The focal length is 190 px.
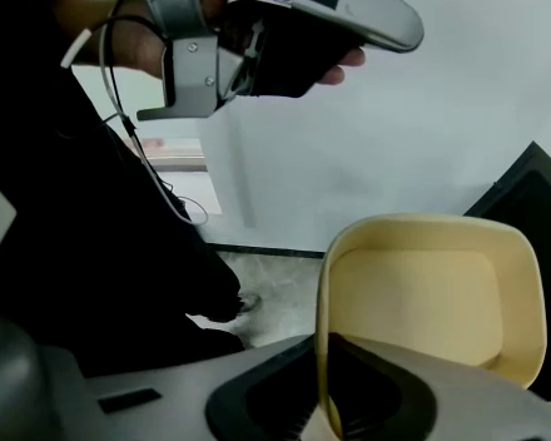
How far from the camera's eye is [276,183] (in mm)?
738

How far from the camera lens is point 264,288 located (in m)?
1.08

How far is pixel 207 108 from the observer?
0.17 meters

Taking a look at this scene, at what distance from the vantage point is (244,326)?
37.27 inches

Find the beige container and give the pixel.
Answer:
[437,291]

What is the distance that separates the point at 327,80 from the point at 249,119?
43.7cm

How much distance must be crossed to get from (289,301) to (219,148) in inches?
33.16

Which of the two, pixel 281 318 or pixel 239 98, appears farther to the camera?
pixel 281 318

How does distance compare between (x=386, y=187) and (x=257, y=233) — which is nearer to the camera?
(x=386, y=187)

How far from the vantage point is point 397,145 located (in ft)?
1.65

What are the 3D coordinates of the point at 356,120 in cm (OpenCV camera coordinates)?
(21.8, -29.6, 48.9)

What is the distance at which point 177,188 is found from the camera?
3.422 ft

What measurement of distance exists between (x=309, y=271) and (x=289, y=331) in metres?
0.39

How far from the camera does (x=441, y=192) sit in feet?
1.87

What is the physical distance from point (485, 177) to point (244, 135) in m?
0.89

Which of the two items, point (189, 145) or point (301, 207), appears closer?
point (301, 207)

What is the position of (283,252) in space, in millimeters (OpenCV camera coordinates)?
(47, 198, 1177)

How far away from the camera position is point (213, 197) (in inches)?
38.92
